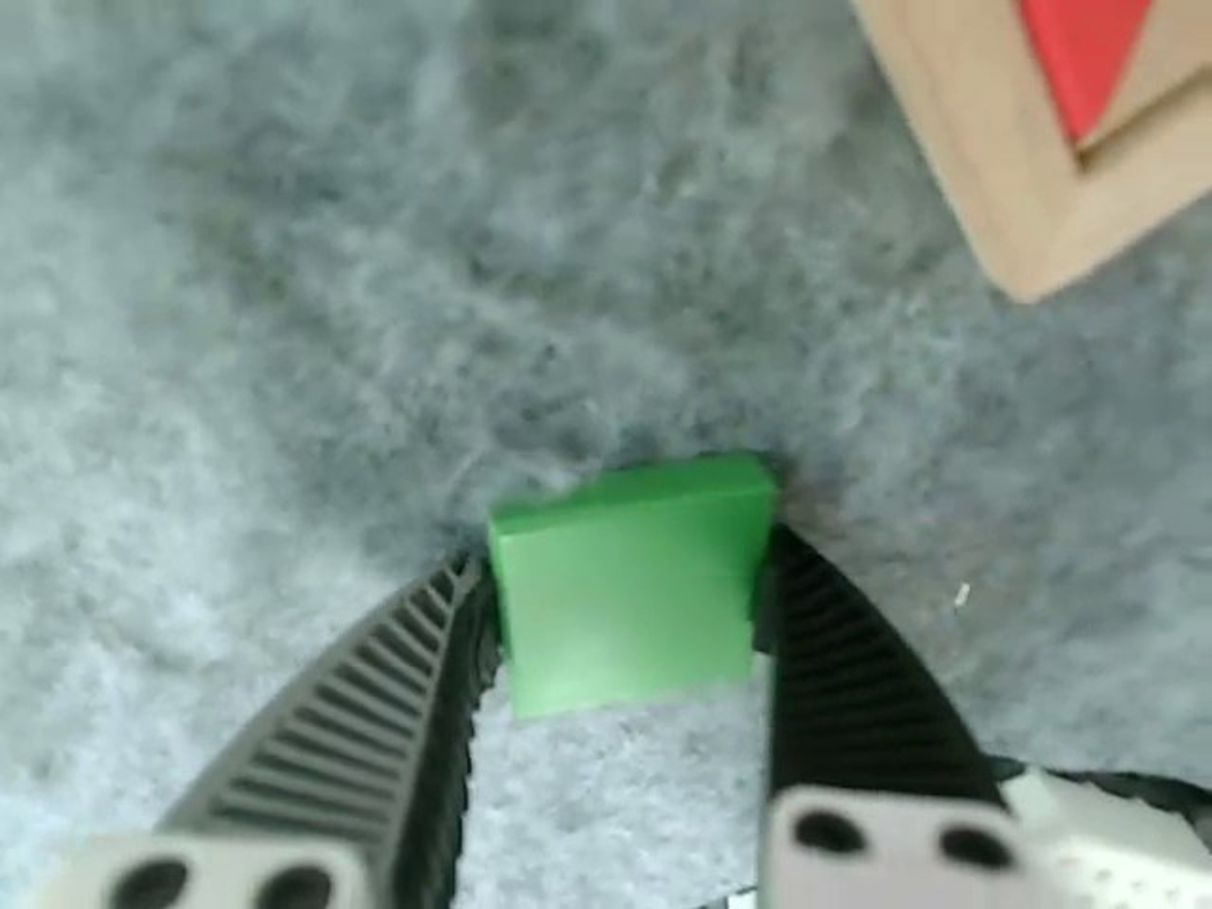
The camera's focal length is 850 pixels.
Ignore everything else; how wide is the green square? In m, please. Digits only.

0.036

What is the direct line distance between the tray at pixel (983, 152) and the green square at pixel (631, 584)? In m, please. Digits only.

0.065

